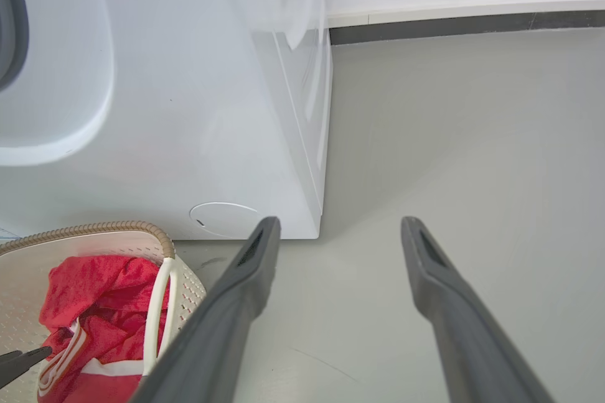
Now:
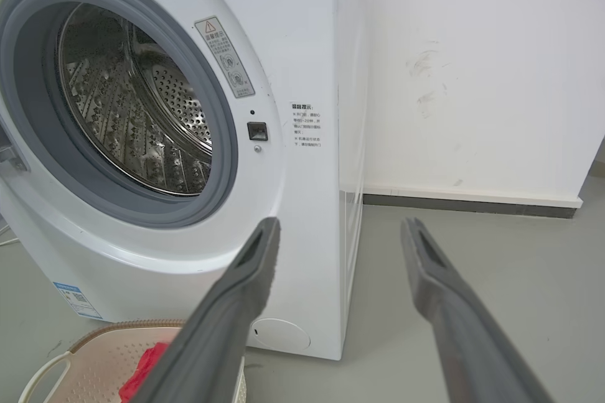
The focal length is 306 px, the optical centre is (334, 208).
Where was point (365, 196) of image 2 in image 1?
[332, 31]
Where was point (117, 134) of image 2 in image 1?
out of view
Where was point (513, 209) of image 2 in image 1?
[526, 23]
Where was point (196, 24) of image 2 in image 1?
out of view
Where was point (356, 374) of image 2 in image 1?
[340, 250]
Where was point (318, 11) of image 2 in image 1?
out of view
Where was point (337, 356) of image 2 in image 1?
[313, 235]
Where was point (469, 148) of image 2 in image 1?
out of view
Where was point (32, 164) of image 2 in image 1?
out of view
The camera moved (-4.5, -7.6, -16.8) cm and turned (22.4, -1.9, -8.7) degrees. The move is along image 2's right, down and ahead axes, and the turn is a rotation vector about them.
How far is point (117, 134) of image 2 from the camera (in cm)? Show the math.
Match in image 1: out of view, so can't triangulate
Depth: about 67.4 cm
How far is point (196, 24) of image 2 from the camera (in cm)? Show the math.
Match in image 1: out of view, so can't triangulate
Depth: about 30.5 cm
